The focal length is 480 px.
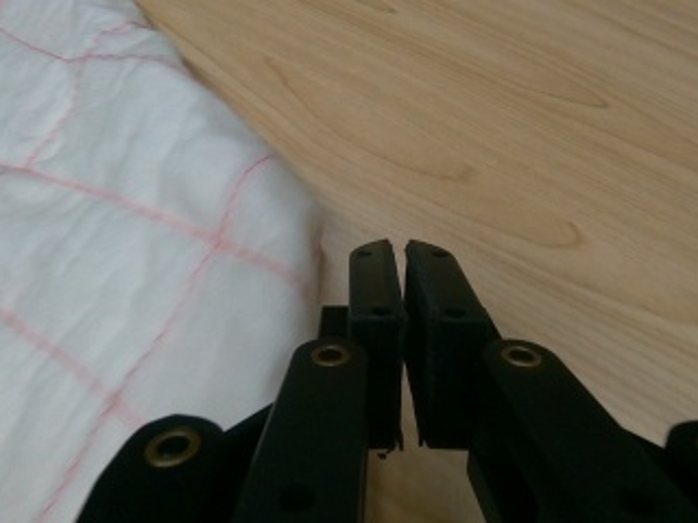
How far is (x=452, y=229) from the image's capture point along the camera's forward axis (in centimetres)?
15.6

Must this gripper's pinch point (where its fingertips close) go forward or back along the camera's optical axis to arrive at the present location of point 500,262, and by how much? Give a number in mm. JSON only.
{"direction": "forward", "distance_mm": 38}

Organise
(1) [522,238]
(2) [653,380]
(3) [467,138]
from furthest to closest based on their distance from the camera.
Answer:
(3) [467,138], (1) [522,238], (2) [653,380]

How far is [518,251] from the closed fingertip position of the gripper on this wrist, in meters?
0.061

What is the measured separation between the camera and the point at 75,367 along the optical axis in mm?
130

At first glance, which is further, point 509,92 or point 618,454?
point 509,92

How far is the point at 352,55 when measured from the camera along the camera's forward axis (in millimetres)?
196

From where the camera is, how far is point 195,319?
0.114 metres

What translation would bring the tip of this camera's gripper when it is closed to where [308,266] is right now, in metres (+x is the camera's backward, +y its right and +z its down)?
(-0.005, -0.019, -0.005)

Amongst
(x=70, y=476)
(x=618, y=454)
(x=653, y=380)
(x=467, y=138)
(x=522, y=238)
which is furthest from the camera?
(x=467, y=138)

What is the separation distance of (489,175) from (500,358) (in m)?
0.109

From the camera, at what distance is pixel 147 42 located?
0.190 meters

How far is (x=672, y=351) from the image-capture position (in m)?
0.136

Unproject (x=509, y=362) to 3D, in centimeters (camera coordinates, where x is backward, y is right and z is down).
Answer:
(-6.9, 2.3, 1.5)

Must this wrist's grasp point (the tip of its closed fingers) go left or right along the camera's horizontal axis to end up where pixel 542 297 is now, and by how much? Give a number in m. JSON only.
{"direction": "right", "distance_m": 0.050}

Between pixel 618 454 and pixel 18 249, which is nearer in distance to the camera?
pixel 618 454

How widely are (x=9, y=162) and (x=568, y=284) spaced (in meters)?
0.197

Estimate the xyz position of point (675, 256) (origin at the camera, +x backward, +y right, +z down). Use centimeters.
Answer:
(-15.1, 10.5, -0.2)

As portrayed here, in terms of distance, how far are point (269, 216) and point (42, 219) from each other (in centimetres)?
9.0

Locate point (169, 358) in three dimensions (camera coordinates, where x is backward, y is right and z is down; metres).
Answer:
(-0.111, -0.042, 0.023)

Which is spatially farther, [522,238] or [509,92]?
[509,92]

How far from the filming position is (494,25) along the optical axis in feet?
0.673

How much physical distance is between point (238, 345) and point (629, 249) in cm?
12.7

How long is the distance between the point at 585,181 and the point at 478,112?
0.154 ft

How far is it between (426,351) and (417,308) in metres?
0.011

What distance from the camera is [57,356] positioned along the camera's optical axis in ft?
0.435

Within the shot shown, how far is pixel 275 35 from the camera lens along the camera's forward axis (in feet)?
0.662
